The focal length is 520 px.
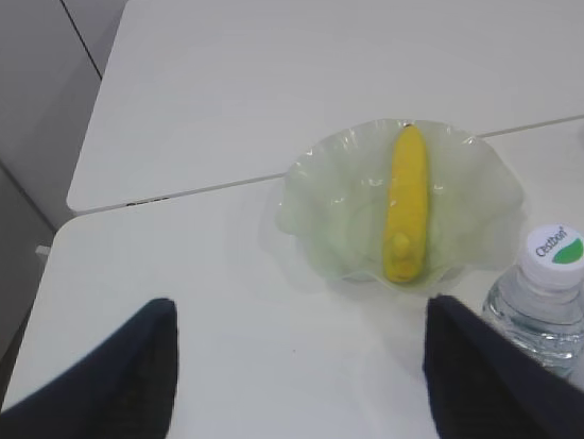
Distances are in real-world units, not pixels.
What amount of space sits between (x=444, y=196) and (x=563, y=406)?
468 mm

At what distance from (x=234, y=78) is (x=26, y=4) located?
0.535 m

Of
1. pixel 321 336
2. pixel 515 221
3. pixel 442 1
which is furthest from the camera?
pixel 442 1

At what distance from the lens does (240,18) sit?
88.3 centimetres

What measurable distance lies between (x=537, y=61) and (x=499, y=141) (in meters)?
0.165

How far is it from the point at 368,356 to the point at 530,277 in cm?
19.1

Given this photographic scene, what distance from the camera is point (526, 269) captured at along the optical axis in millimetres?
270

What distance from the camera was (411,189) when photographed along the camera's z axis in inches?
19.37

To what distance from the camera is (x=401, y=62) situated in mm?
712

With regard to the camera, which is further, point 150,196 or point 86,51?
point 86,51

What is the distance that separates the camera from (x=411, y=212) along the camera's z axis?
47.5 cm

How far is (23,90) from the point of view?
1.143 meters

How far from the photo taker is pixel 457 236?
49.6 cm

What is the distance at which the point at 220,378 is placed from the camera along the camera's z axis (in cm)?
44.5

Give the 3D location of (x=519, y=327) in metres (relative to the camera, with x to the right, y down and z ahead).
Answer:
(0.127, 0.060, 0.296)

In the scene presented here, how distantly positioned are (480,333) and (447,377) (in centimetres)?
1.2

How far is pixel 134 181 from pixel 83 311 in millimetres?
185

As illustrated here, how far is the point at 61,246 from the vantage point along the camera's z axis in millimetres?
587

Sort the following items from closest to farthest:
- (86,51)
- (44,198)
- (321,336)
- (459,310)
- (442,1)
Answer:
(459,310), (321,336), (442,1), (86,51), (44,198)

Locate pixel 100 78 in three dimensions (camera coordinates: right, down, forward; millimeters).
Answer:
(-422, -312, 1144)

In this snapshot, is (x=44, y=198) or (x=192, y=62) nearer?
(x=192, y=62)

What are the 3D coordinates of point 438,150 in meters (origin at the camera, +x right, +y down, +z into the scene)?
(0.148, -0.070, 0.527)

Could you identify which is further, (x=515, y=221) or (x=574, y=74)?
(x=574, y=74)
